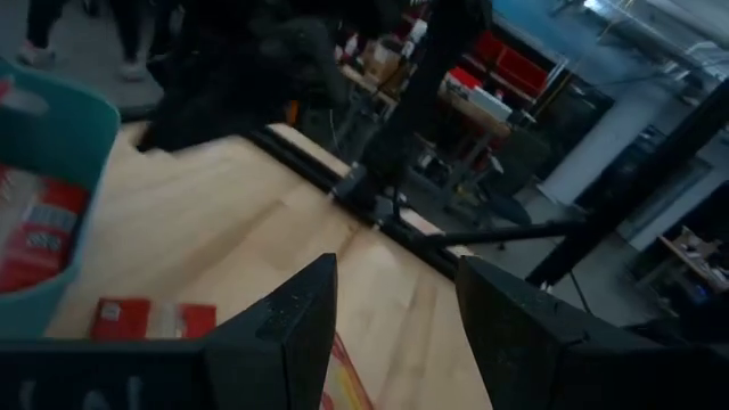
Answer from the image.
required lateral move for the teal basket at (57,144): left
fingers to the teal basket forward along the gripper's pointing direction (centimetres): 28.0
